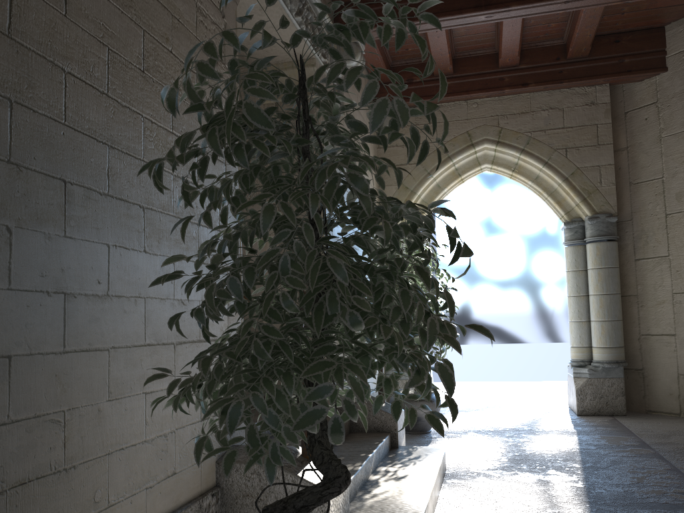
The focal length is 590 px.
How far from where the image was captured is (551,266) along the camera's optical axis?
710 cm

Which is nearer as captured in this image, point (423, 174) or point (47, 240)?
point (47, 240)

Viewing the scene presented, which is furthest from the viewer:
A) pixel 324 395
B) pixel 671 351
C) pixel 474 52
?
pixel 474 52

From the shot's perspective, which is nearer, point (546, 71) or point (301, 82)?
point (301, 82)

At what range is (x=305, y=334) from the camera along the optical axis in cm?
143

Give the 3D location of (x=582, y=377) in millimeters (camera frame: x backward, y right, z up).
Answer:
(-5240, 2127, -824)

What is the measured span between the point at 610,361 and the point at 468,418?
4.33ft

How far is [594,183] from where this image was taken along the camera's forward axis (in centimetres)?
528

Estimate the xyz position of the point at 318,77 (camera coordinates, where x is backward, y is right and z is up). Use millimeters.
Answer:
(-1215, -47, 424)

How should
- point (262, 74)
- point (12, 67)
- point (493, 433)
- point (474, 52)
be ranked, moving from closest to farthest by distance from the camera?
1. point (262, 74)
2. point (12, 67)
3. point (493, 433)
4. point (474, 52)

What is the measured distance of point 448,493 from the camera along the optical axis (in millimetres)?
2973

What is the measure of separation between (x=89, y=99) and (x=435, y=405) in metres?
3.59

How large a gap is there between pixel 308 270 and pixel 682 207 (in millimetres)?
4852

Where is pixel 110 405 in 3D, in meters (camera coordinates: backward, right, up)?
(-1.55, -0.61, -0.32)

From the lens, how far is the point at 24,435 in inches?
49.8

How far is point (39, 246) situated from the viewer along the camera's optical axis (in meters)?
1.33

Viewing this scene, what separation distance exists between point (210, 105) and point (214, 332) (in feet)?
3.88

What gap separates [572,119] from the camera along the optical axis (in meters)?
5.36

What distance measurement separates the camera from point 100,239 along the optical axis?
1547 millimetres

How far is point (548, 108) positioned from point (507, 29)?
1007mm

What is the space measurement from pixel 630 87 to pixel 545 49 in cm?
85

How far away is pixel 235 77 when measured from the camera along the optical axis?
1362 mm

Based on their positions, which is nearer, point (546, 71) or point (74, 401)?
point (74, 401)
